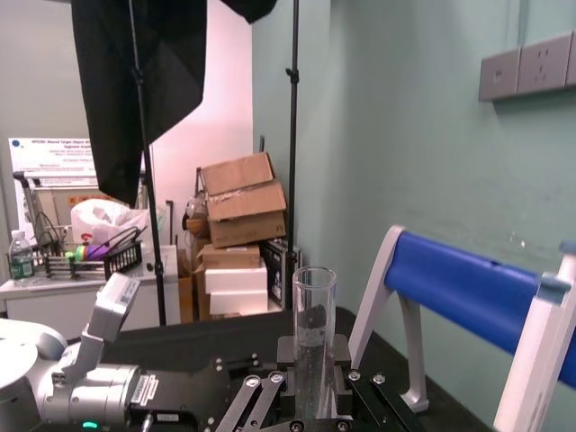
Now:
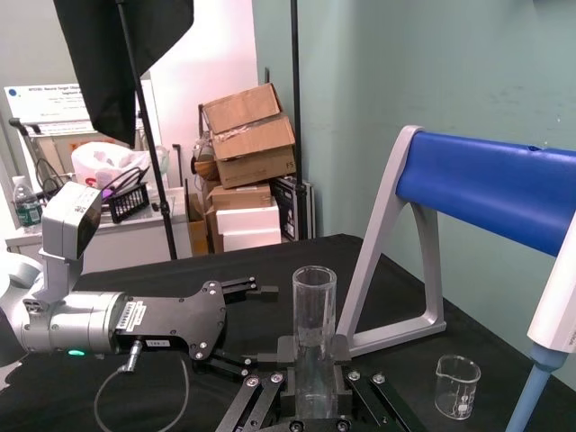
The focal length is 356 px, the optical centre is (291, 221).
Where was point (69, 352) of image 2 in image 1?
[83, 424]
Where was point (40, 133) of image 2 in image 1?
[39, 186]
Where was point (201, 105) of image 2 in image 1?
[199, 168]
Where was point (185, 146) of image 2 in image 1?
[178, 202]
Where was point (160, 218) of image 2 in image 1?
[153, 277]
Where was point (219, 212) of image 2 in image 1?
[208, 271]
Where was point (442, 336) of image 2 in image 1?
[425, 414]
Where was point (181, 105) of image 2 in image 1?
[177, 165]
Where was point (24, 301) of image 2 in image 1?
[53, 374]
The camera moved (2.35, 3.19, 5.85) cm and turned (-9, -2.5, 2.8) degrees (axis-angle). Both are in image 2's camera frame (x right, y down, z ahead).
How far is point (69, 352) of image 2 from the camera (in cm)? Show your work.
Same point in image 1: (83, 424)
Lens distortion: small
Corrected for the turn = (83, 424) rotated by (9, 2.5, -2.8) degrees = (125, 360)
Shift in x = 125 - 69 = 56 px
Pixels from centre = 125 - 291 = -166 px
Depth = (focal length × move right - pixels from centre × move ahead) / shift = (356 × 2.35 - (-166) × 5.85) / 56 = (836.6 - (-971.1)) / 56 = 1807.7 / 56 = 32.3 cm
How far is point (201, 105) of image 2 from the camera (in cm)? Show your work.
Same point in image 1: (199, 168)
Lens distortion: small
Corrected for the turn = (199, 168) rotated by (9, 2.5, -2.8) degrees = (209, 114)
Shift in y = 114 - 105 = 9 px, too small to triangulate
Depth by eye ≈ 173.7 cm
